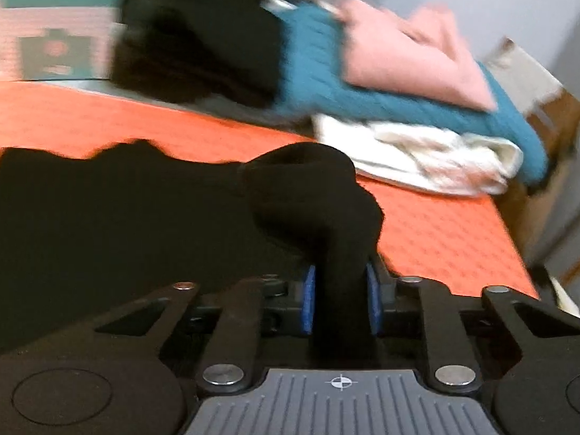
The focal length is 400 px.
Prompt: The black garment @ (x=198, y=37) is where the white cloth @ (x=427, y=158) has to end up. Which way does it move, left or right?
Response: left

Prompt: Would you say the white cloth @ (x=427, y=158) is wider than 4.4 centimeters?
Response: yes

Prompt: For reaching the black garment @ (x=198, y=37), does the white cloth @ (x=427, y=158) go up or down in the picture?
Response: up

